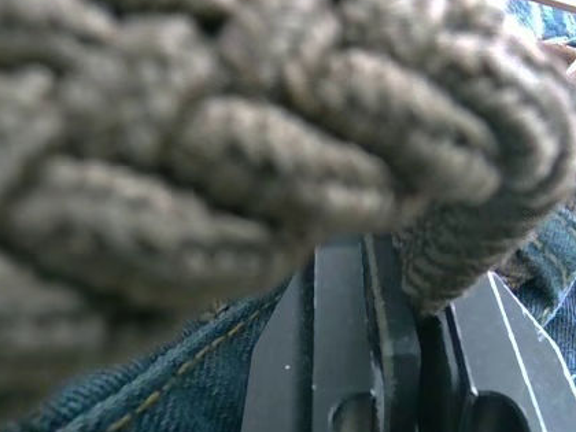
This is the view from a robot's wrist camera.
Tell me how far into the scene the point at (392, 398) sits, measured from the camera. Answer: 60mm
camera to the point at (468, 309) distance pls Answer: 63mm
From where this photo was taken, how far away is the point at (122, 195)? Answer: 42mm
